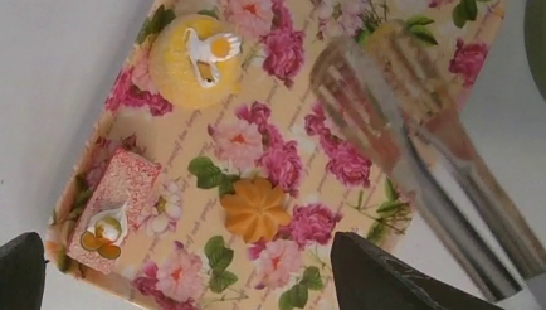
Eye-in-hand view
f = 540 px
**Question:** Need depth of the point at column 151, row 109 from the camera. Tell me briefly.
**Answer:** Maybe 32.0 cm.

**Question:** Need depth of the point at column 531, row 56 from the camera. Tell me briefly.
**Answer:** Maybe 42.3 cm.

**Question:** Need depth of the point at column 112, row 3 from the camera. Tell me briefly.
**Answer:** Maybe 31.2 cm.

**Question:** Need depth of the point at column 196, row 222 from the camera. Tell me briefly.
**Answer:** Maybe 33.2 cm.

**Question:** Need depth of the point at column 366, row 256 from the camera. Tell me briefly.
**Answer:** Maybe 12.6 cm.

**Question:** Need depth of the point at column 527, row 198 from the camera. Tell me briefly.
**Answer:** Maybe 43.3 cm.

